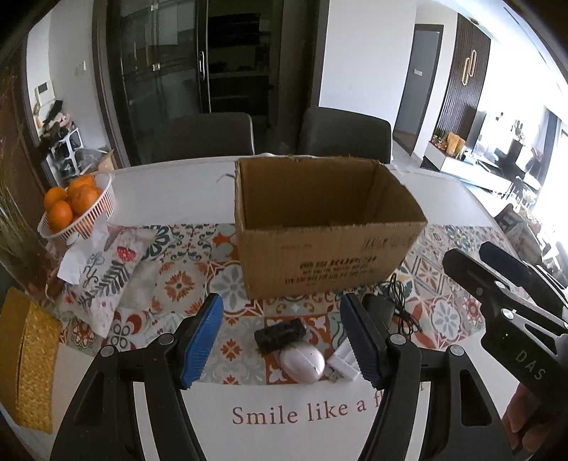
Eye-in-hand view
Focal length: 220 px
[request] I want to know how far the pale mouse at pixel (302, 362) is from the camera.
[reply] 9.1 inches.
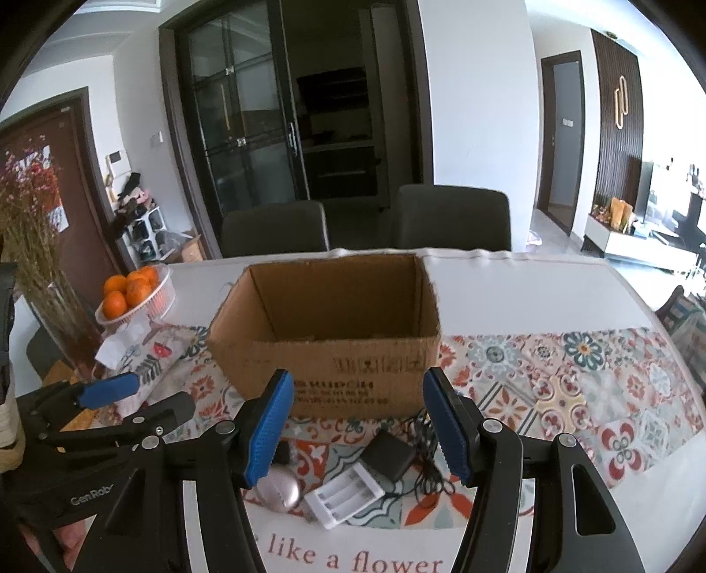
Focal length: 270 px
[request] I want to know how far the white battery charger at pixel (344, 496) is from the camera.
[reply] 9.2 inches.
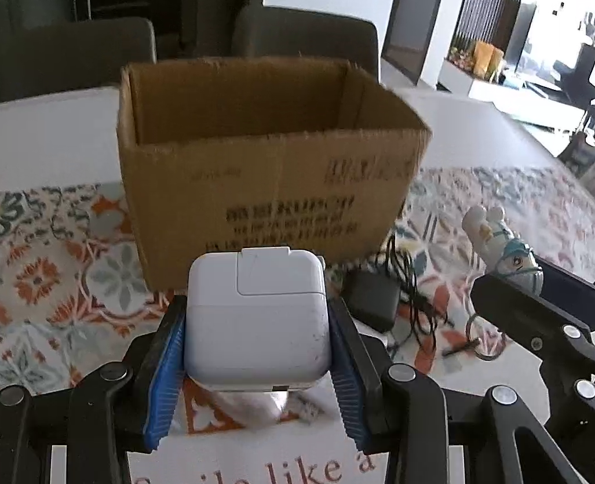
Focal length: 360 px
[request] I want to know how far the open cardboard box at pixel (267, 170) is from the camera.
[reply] 8.9 inches.
